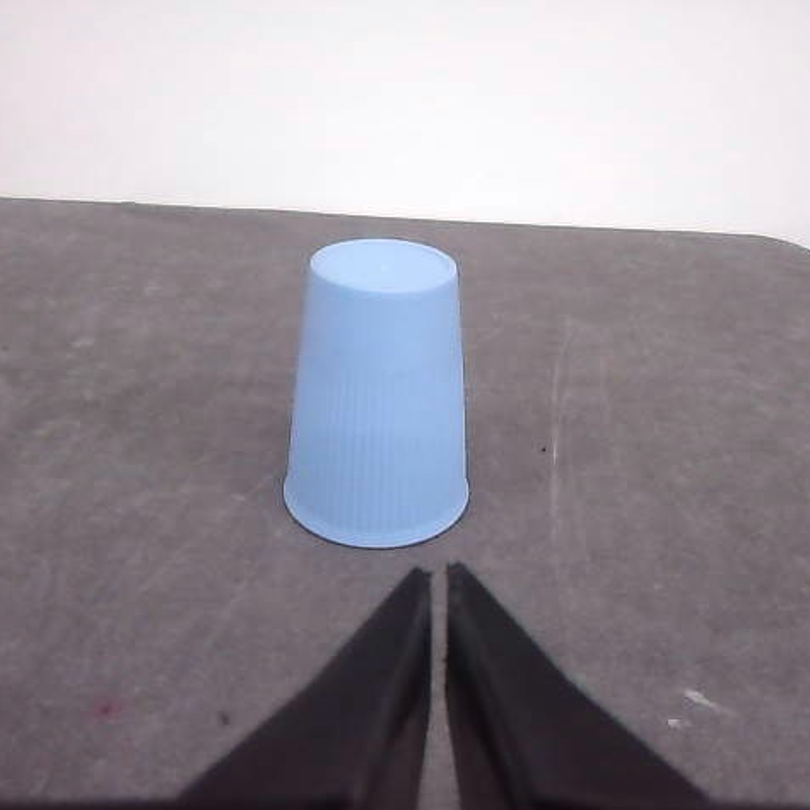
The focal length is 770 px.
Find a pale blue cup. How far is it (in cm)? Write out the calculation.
Location: (378, 462)
Endpoints: (375, 240), (375, 547)
Apparent size = 547 - 240 = 307 px
True size: about 12.6 cm
Depth = focal length * true size / apparent size = 770 * 12.6 / 307 = 31.6 cm
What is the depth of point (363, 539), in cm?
31.7
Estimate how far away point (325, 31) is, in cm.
62.6
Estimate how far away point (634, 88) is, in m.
0.653
